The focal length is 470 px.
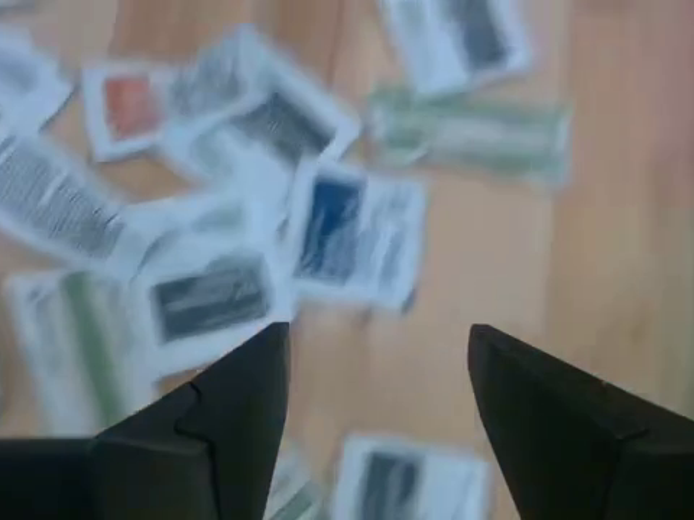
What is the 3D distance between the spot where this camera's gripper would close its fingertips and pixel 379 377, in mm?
64

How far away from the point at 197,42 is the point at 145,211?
64mm

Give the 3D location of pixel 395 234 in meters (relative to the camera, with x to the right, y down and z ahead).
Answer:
(0.018, -0.009, 0.175)

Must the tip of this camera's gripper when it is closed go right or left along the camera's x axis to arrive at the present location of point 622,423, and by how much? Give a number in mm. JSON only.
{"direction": "right", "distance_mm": 28}

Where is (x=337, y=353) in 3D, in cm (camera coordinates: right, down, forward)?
(-0.3, 3.3, 16.6)

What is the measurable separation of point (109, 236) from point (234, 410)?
107mm

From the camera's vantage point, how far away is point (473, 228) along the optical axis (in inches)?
7.23

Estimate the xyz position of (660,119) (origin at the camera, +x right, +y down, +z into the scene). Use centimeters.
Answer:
(14.0, -6.3, 21.1)

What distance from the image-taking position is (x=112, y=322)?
14.9 centimetres

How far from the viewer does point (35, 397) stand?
142 millimetres

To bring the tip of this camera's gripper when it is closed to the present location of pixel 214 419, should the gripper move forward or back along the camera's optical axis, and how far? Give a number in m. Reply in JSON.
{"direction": "back", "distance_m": 0.047}

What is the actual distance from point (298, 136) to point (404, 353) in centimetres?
8.7

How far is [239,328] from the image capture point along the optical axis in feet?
0.516

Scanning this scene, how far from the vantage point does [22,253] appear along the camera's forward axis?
0.472 ft

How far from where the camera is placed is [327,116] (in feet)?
0.570

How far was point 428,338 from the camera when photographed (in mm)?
174

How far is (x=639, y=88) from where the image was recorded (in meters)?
0.210

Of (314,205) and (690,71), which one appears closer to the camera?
(314,205)

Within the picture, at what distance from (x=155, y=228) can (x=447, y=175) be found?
0.356ft

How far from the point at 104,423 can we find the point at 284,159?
105mm

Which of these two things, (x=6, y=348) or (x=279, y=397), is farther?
(x=6, y=348)

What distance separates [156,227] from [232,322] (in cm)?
4.0

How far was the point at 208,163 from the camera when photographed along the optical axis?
0.525 ft

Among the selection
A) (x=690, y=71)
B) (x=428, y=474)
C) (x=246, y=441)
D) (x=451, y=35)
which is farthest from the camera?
(x=690, y=71)

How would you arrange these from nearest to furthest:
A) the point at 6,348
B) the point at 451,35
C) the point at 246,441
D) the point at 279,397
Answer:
the point at 246,441, the point at 279,397, the point at 6,348, the point at 451,35

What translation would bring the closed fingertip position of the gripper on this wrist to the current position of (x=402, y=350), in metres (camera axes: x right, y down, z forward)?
(0.012, 0.013, 0.062)
